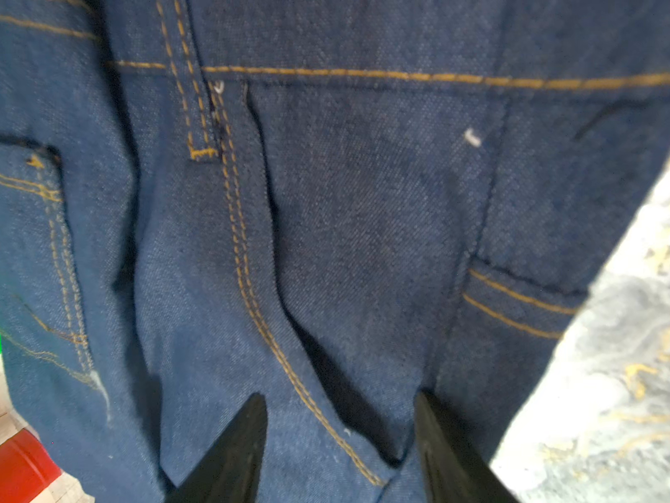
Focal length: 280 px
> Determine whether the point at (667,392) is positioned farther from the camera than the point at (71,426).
nope
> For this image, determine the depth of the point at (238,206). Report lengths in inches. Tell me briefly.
Roughly 3.8 in.
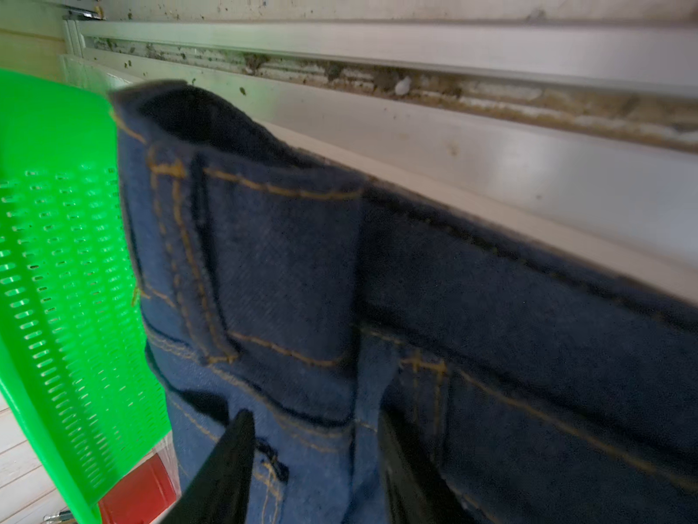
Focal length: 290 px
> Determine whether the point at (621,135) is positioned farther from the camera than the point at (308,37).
nope
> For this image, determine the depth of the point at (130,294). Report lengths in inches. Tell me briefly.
Roughly 8.2 in.
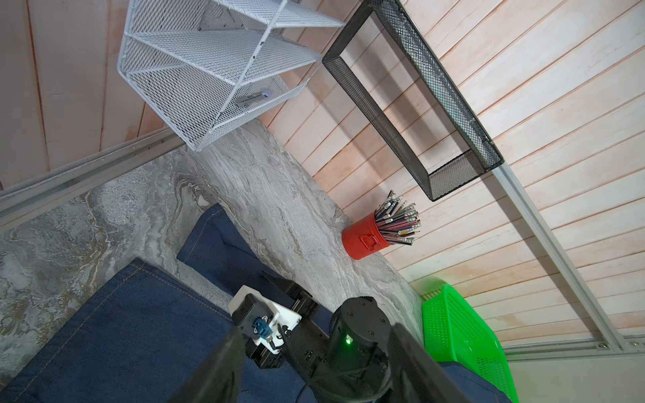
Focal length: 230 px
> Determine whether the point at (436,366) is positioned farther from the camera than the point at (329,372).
nope
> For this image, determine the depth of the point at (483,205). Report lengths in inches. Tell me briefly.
Roughly 23.1 in.
